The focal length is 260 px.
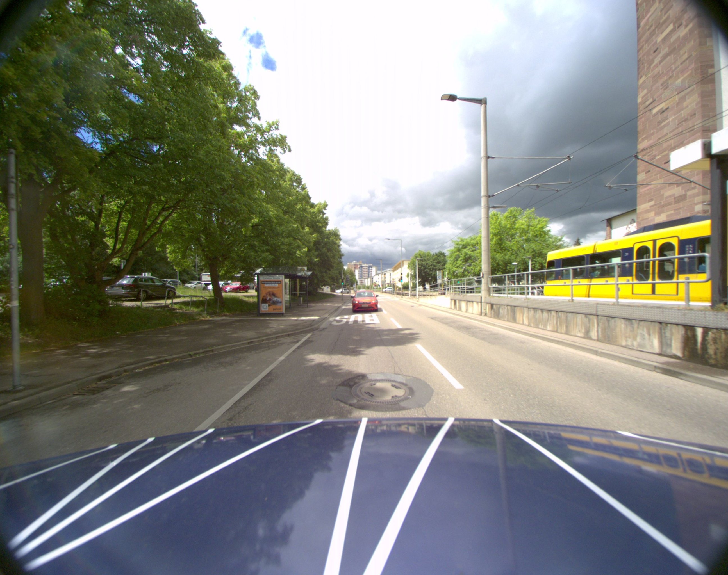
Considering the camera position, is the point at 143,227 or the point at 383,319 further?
the point at 383,319

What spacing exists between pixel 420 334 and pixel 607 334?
482 centimetres

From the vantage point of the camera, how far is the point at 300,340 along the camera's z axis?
8.58 m

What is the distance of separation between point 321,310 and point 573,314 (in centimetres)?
1449

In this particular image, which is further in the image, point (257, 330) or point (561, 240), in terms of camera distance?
point (561, 240)

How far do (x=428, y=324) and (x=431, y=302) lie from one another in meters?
9.03

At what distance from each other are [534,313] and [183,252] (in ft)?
67.8

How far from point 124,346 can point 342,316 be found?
33.4ft

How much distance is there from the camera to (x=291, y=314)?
15.6m

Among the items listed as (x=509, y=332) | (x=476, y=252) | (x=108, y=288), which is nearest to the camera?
(x=509, y=332)

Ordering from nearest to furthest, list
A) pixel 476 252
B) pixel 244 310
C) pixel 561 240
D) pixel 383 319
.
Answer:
1. pixel 383 319
2. pixel 244 310
3. pixel 561 240
4. pixel 476 252

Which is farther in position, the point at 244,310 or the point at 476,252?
the point at 476,252

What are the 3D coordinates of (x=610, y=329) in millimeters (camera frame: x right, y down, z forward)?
(5185, 824, 5405)

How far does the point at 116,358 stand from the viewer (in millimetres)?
6215

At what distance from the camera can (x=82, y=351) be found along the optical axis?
6.72 meters

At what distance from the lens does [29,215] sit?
22.8 ft

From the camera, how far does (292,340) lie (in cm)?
882

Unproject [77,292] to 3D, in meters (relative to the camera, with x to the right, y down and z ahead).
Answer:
(-9.92, 0.07, 8.81)

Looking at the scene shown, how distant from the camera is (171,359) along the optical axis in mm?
6157

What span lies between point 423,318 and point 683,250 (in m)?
9.33

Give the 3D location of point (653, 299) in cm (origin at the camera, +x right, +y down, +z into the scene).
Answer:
(1066, 35, 946)

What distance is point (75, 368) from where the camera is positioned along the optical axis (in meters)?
5.40

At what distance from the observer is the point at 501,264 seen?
3331cm
